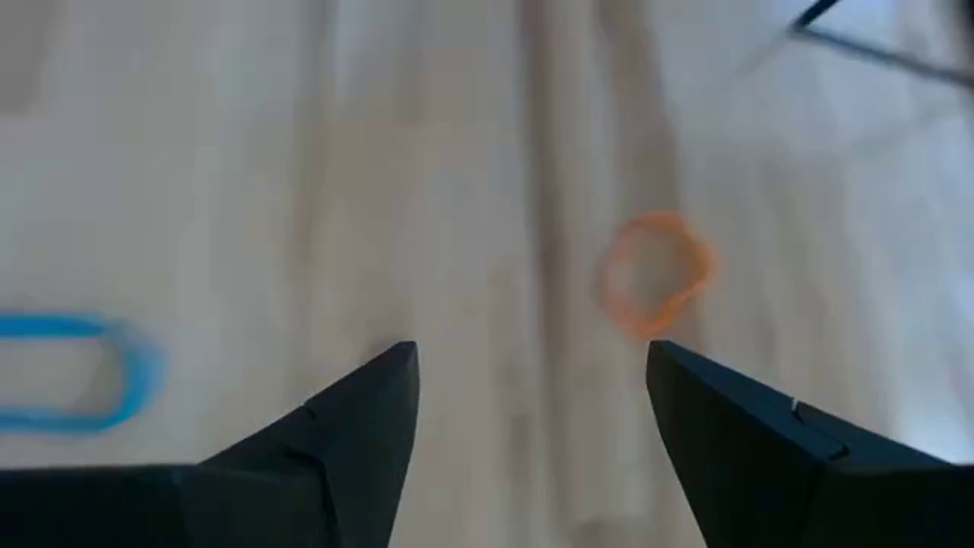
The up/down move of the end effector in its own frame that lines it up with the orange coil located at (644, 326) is 2 in down.
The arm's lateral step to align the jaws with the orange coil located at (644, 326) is 2 in right.
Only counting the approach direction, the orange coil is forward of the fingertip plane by 4 in.
